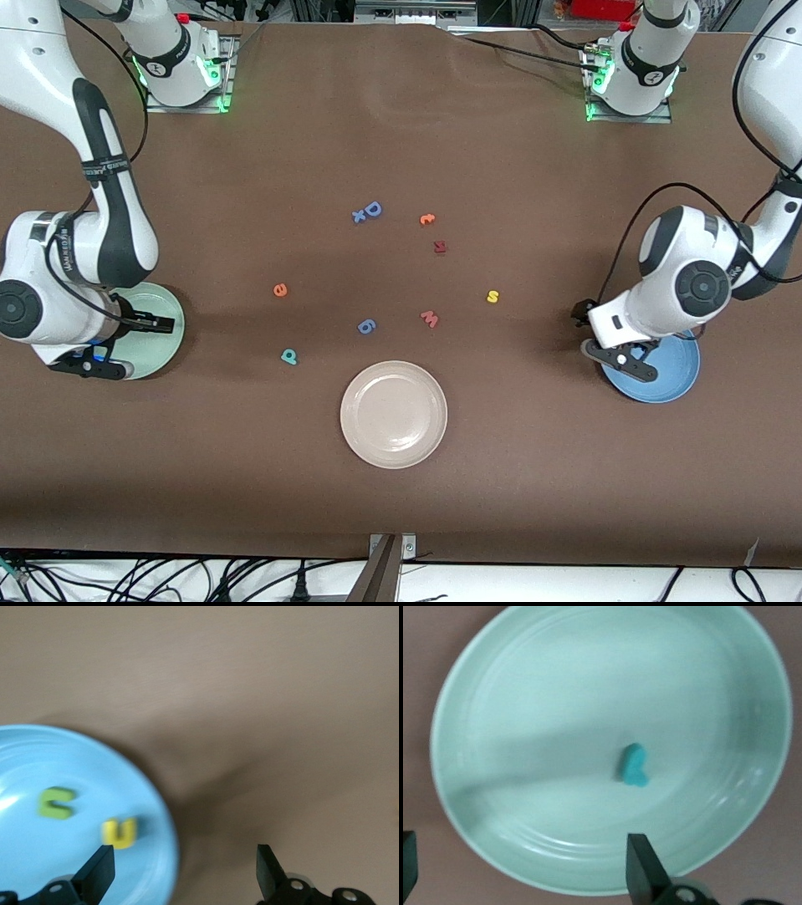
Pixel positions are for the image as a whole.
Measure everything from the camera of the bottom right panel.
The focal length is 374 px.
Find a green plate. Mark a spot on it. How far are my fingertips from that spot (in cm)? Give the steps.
Where the fingertips would meet: pixel (525, 842), depth ≈ 16.4 cm
Green plate: pixel (528, 667), depth ≈ 20.3 cm
Forward = object depth - fingertip depth = 20.3 - 16.4 = 3.9 cm
Right of the fingertips ≈ -0.1 cm
Down from the fingertips ≈ -8.1 cm
Distance = √(forward² + right² + down²) = √(3.9² + (-0.1)² + (-8.1)²) = 9.0 cm
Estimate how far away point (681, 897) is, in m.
0.104
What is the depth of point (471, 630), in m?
0.200
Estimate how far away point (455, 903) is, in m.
0.263
